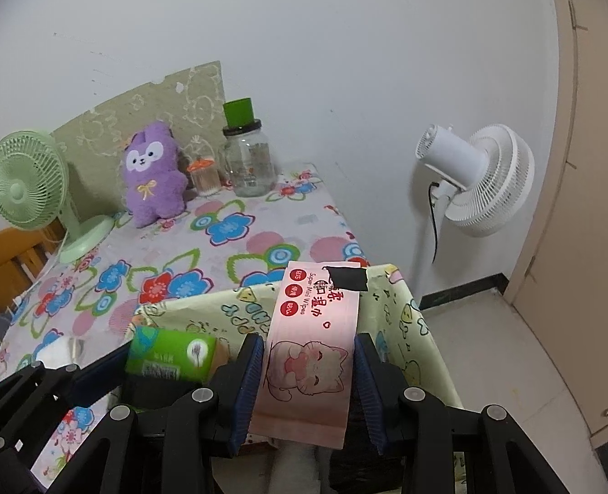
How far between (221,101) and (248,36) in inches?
6.47

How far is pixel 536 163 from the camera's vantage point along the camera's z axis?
72.6cm

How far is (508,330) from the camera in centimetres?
97.2

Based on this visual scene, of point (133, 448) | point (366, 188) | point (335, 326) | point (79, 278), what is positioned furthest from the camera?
point (366, 188)

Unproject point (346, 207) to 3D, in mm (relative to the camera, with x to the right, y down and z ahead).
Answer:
(116, -108, 757)

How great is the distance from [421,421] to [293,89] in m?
0.643

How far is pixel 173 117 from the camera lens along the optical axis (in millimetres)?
539

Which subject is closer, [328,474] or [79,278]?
[328,474]

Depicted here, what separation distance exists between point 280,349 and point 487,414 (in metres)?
0.088

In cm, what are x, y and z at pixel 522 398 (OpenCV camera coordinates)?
(84.2, 55.8, 70.7)

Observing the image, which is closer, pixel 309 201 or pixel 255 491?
pixel 255 491

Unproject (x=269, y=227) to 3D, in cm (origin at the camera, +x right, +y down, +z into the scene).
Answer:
(-5.3, -3.0, 43.5)

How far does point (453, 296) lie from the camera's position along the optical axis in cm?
113.3

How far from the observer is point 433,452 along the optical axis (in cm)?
4.9

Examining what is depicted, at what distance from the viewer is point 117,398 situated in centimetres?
12.0

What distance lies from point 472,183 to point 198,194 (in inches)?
24.07

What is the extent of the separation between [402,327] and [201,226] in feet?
1.322

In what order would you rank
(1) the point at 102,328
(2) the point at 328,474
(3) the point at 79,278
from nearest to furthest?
(2) the point at 328,474 → (1) the point at 102,328 → (3) the point at 79,278

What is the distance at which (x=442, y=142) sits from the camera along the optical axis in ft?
1.670

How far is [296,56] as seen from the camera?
0.513m

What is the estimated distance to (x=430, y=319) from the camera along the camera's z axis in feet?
3.614

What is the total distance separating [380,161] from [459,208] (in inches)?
9.37
